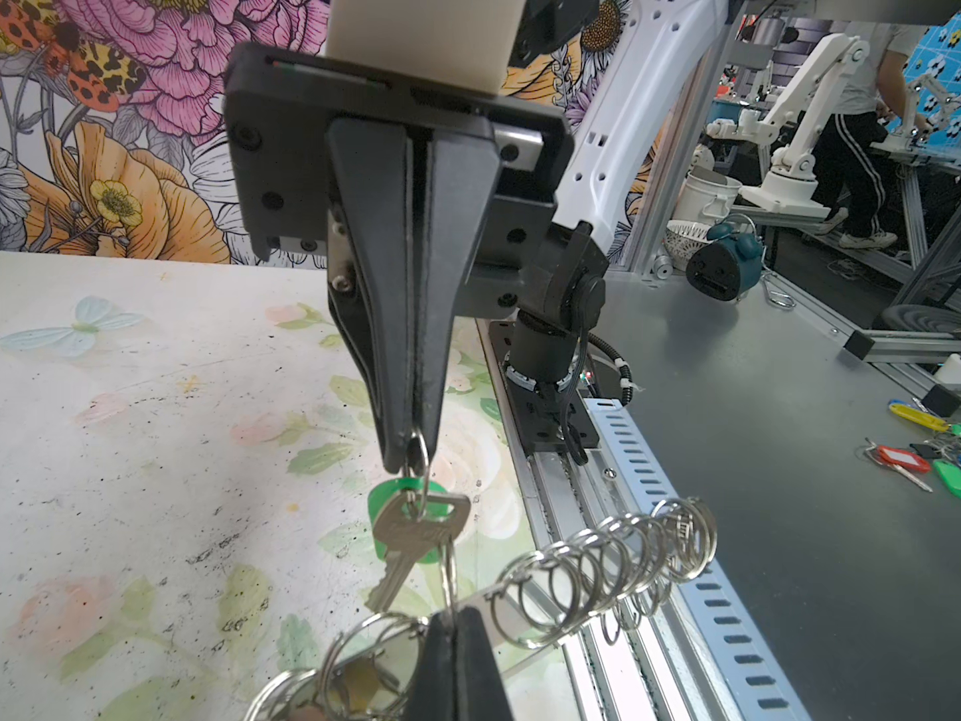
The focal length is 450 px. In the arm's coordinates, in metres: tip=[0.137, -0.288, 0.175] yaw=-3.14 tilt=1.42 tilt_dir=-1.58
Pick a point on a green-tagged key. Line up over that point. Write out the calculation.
Green-tagged key: pixel (415, 534)
Spot straight below the gripper: below the picture
Error right in the picture ~ -0.010 m
Error up in the picture ~ 0.023 m
Picture right, in the arm's axes = (cos(yaw), sin(yaw)) = (cos(-3.14), sin(-3.14)) = (-1.000, -0.002)
Picture up, in the arm's axes = (-sin(yaw), cos(yaw)) = (0.002, -1.000)
Move = error right * picture right + error up * picture up = -0.010 * (-1.000, -0.002) + 0.023 * (0.002, -1.000) = (0.010, -0.023) m
New position = tip + move = (0.137, -0.288) + (0.010, -0.023) = (0.147, -0.311) m
Length of the move = sqrt(0.010**2 + (-0.023)**2) = 0.025 m
Already lined up (within 0.02 m)? 0.025 >= 0.02, so no
